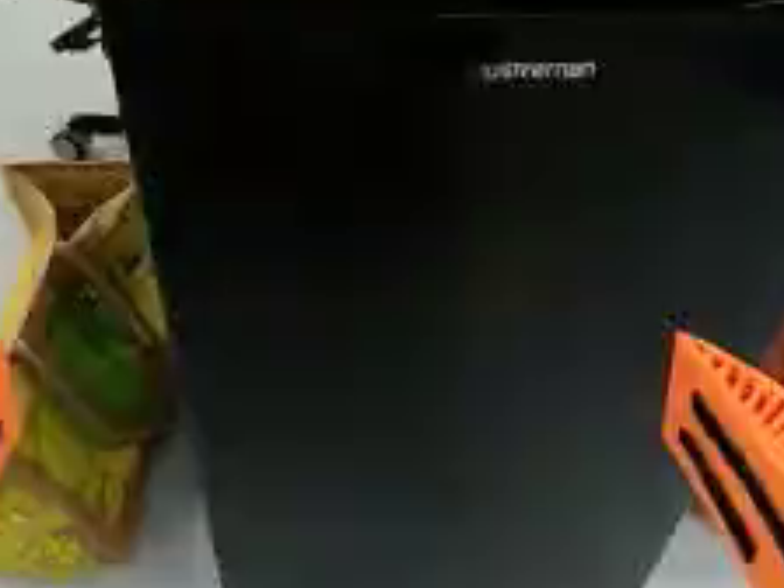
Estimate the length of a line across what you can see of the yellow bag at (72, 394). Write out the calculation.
Actual size ≈ 48.6 cm
Edges: (50, 579), (100, 162)
Size in pixels = √((100 − 50)² + (579 − 162)²) = 420 px
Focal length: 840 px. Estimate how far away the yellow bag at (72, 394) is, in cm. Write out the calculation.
Distance = focal length × actual size ÷ size in pixels = 840 × 48.6 ÷ 420 = 97.2 cm
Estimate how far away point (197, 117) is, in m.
0.473
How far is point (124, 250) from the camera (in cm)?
106.8
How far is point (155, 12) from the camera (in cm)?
43.0
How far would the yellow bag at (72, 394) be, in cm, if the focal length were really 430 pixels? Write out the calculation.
Distance = focal length × actual size ÷ size in pixels = 430 × 48.6 ÷ 420 = 49.8 cm
